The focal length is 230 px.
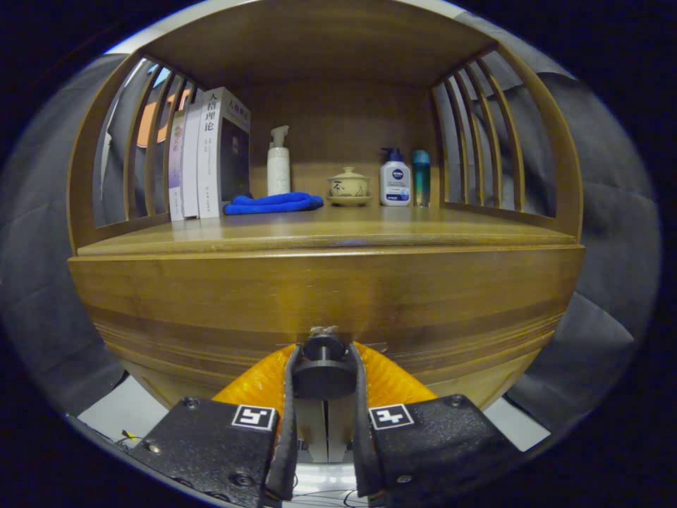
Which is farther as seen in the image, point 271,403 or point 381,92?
point 381,92

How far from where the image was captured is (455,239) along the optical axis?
0.126 meters

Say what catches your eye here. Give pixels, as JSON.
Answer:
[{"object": "table", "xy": [322, 233]}]

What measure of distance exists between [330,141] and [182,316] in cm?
46.2

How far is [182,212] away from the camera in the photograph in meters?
0.300

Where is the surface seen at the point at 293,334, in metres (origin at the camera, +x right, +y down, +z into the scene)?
(-0.028, 0.057, 0.130)

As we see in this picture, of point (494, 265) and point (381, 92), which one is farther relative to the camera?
point (381, 92)

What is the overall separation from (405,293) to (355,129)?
45.7 centimetres

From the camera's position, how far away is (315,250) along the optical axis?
4.77 inches

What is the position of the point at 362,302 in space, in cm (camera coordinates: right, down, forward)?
(1.4, 3.1, 12.6)

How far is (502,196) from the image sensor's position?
0.269 metres

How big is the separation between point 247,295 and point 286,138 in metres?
0.443

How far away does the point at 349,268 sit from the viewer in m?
0.121

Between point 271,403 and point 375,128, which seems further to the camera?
point 375,128

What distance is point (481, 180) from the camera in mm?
312

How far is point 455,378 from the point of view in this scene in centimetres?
15.5

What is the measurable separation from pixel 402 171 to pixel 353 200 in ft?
0.440

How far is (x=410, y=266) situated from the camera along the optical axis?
123 mm
